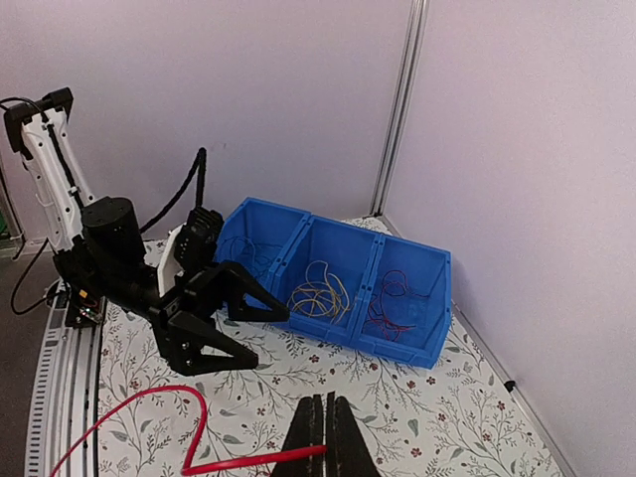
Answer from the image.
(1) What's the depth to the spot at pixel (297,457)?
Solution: 0.062 meters.
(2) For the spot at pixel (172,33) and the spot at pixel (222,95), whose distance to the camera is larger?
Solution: The spot at pixel (222,95).
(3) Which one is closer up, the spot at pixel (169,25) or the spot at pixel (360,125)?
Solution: The spot at pixel (169,25).
